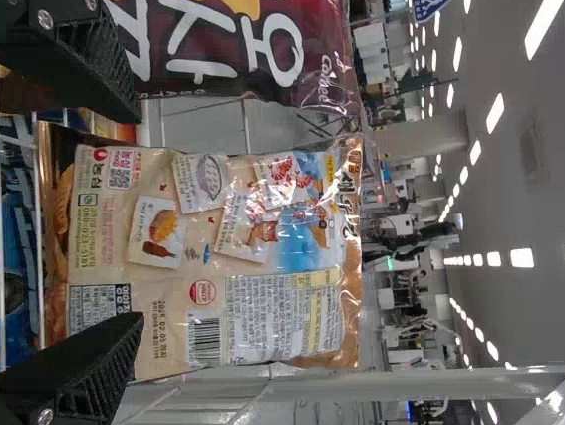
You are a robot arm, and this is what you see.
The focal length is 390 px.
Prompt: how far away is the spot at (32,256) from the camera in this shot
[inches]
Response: 11.8 in

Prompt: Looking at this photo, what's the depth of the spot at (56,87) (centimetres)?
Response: 13.5 cm

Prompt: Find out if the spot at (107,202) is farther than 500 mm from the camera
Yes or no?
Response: No

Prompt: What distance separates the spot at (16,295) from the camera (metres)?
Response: 0.292 m

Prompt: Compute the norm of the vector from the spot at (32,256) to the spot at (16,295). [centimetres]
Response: 3.0 cm

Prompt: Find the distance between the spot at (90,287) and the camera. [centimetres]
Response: 22.9 cm

